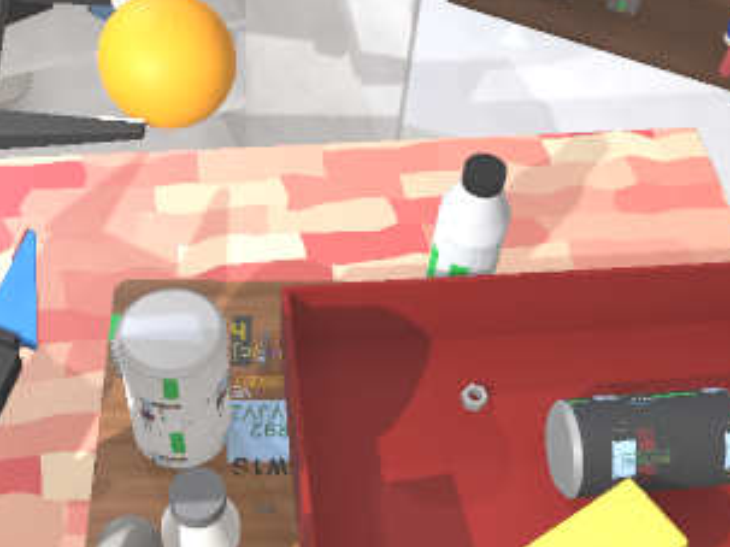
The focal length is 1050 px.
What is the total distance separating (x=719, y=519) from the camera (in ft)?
2.340

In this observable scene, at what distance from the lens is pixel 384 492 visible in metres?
0.706

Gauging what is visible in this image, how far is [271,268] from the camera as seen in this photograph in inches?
32.31

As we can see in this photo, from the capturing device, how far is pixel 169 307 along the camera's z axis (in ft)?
2.101

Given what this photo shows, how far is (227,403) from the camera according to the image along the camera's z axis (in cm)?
68.7

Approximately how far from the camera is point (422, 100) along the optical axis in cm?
197.6

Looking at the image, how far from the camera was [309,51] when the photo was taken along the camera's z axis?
1520 mm

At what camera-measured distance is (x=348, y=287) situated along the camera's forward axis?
28.36 inches
